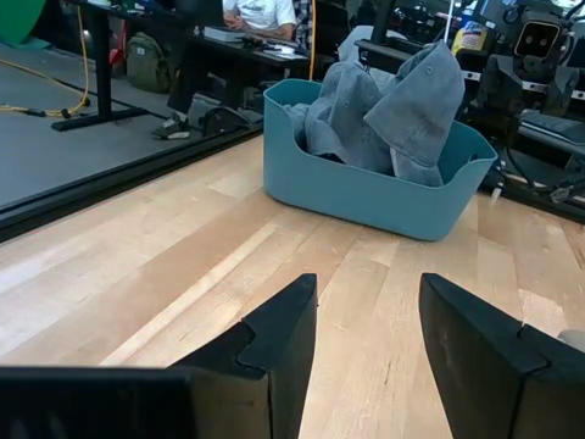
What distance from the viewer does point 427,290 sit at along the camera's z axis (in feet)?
0.32

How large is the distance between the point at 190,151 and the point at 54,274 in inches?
10.78

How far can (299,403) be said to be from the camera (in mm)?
79

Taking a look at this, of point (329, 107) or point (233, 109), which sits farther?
point (233, 109)

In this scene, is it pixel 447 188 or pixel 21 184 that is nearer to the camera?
pixel 447 188

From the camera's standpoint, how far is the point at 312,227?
444 mm

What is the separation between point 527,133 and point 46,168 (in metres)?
2.37

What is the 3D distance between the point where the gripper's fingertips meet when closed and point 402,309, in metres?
0.25

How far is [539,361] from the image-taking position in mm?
56

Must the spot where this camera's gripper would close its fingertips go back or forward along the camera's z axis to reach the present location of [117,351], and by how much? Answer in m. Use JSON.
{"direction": "forward", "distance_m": 0.151}

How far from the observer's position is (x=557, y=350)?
59 mm

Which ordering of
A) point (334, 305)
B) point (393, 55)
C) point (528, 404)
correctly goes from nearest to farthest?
point (528, 404), point (334, 305), point (393, 55)

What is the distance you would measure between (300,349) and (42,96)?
3923 millimetres

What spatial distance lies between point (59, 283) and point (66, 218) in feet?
0.30

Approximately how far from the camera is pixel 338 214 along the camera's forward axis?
46.8 centimetres

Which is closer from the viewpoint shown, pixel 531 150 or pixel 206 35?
pixel 531 150

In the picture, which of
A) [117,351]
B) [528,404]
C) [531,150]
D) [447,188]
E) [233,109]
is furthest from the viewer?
[233,109]

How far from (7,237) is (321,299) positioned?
25.7cm

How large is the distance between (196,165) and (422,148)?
0.29 meters

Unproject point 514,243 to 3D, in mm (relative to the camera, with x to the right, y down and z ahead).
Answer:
(302, 32, 504)

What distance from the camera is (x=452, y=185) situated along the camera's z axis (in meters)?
0.42

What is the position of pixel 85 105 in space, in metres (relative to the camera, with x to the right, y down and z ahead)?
(-1.646, -0.916, 3.356)

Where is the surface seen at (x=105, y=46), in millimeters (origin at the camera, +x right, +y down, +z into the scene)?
(-1303, -1213, 2922)

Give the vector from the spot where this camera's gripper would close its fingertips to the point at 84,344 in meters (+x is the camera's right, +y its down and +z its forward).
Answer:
(-0.151, 0.058, 0.152)

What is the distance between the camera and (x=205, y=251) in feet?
1.20

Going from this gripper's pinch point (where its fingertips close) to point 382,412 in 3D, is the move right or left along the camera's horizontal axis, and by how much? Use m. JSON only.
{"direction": "right", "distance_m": 0.035}

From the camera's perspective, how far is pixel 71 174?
2.31m
